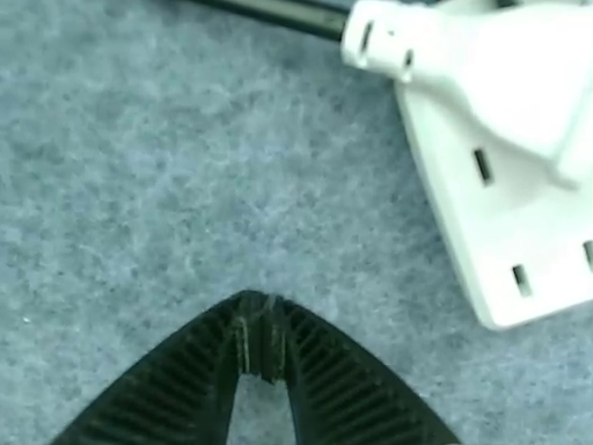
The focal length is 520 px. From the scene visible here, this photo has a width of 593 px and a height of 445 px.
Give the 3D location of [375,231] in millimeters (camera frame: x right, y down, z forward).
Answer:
(17, 2, 113)

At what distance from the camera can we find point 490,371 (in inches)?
4.96

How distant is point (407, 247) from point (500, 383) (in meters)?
0.04

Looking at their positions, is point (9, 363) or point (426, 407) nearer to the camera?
point (426, 407)

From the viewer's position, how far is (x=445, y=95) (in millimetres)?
81

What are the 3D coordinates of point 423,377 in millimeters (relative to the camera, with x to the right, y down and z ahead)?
(31, 37, 127)

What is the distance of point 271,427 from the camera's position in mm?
135

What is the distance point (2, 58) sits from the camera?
0.333 feet

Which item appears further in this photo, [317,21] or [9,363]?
[9,363]

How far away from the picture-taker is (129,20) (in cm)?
9.8

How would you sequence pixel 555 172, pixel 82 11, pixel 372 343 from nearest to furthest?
pixel 555 172, pixel 82 11, pixel 372 343

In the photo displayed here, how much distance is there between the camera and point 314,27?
86 mm

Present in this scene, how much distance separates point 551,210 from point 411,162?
0.094ft

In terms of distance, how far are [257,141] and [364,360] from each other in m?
0.05

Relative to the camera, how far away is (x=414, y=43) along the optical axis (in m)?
0.08

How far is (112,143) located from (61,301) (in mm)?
41

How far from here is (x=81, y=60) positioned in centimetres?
10.1

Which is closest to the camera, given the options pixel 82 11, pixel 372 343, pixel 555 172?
pixel 555 172

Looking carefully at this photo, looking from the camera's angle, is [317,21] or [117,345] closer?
[317,21]

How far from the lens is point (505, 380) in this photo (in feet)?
0.42

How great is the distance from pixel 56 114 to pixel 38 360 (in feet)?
0.20

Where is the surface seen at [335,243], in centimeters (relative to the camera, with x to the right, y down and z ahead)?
(0.9, 0.5, 11.4)
